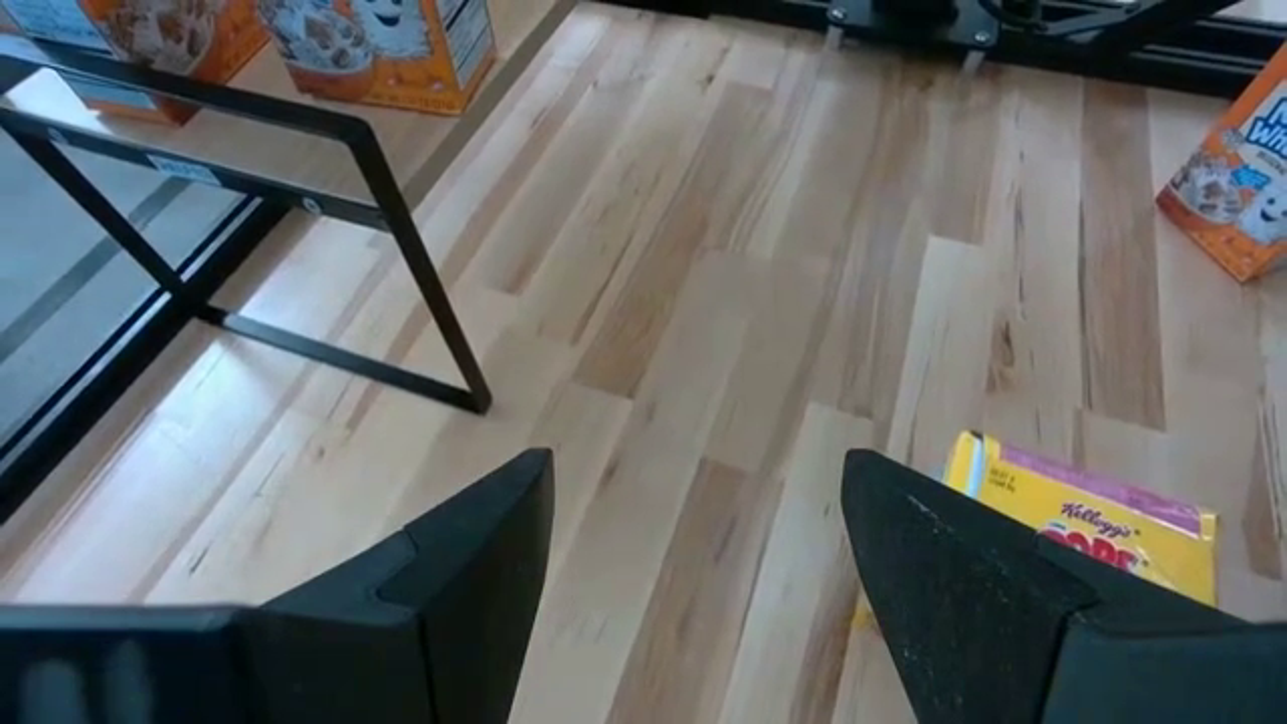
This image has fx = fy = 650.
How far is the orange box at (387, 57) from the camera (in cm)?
24.6
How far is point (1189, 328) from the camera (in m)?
0.37
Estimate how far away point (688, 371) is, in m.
0.36
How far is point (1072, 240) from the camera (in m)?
0.41
